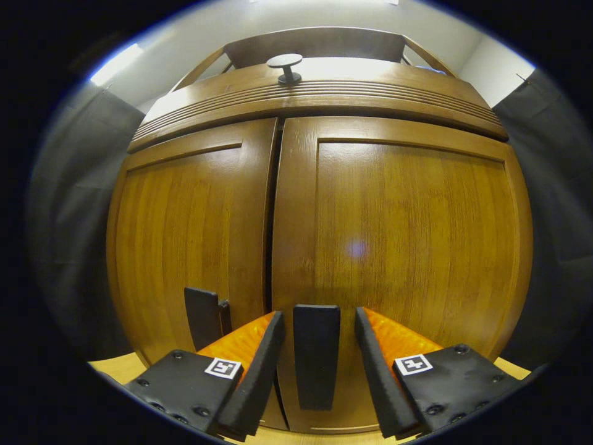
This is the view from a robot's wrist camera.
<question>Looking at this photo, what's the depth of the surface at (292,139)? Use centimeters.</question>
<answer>15.9 cm</answer>
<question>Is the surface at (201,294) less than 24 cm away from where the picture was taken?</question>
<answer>yes</answer>
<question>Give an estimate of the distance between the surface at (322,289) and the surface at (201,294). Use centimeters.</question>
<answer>9.1 cm</answer>
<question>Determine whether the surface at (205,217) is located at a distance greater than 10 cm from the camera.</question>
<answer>yes</answer>
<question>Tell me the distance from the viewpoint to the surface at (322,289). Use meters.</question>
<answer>0.134 m</answer>
